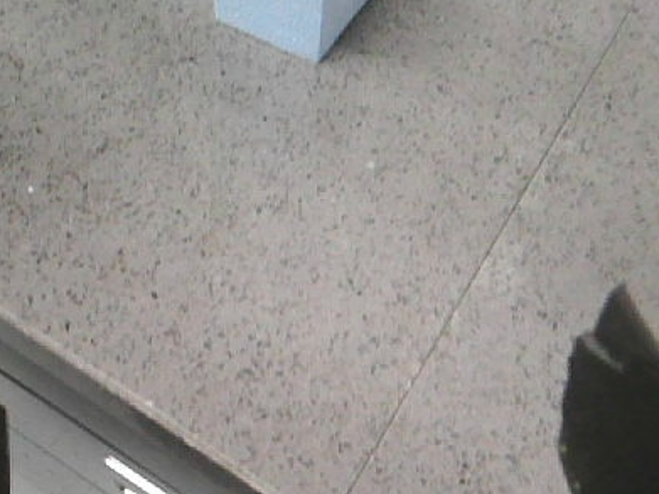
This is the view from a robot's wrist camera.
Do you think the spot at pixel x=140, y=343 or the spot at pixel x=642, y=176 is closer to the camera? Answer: the spot at pixel x=140, y=343
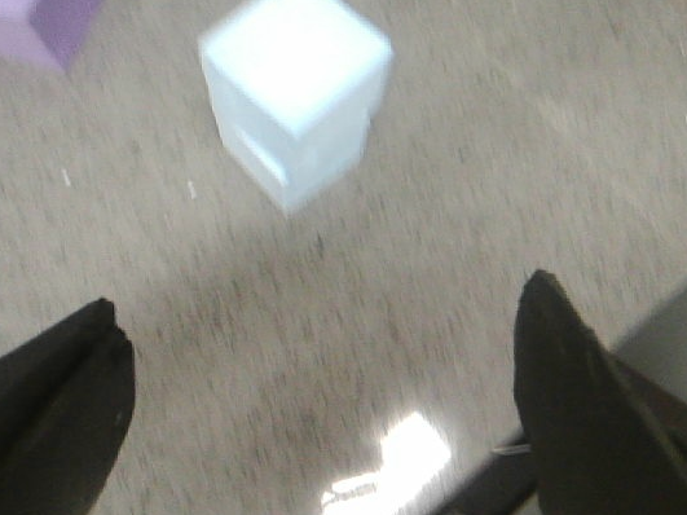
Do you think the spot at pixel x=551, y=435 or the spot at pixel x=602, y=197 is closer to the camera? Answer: the spot at pixel x=551, y=435
